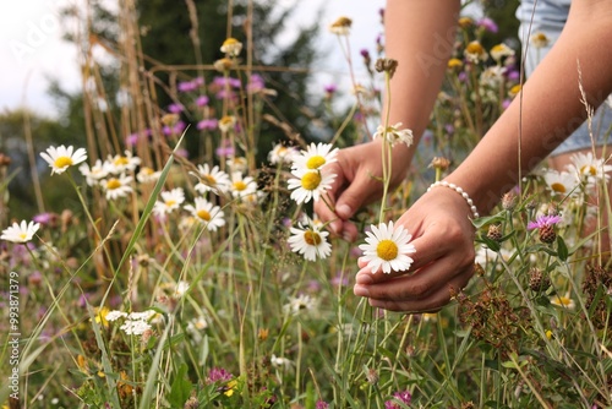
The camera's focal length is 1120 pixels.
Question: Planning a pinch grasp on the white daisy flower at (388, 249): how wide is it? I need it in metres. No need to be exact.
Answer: I'd put it at 0.05 m.

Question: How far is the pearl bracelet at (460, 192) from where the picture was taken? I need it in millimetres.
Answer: 1087 mm, roughly.

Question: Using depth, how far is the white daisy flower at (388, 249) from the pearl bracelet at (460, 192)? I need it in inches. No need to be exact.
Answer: Roughly 5 in in a straight line.

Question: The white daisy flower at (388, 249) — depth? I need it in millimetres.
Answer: The camera is 1002 mm from the white daisy flower at (388, 249).

